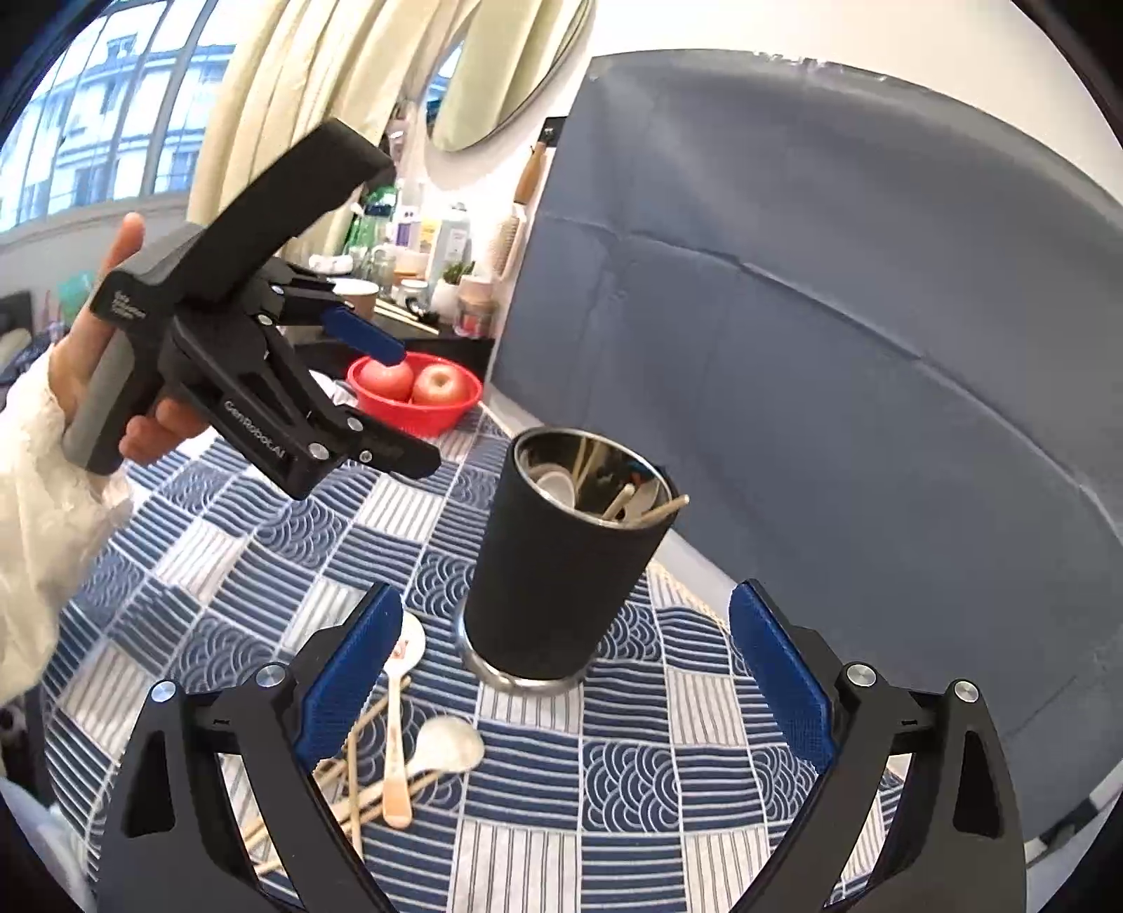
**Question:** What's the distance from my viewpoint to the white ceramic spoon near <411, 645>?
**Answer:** 27.7 centimeters.

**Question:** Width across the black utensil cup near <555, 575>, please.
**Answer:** 9.3 centimeters.

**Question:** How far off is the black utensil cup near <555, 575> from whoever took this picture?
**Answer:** 22.9 centimeters.

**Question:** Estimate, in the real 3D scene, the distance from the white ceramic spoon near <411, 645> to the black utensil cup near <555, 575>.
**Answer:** 13.3 centimeters.

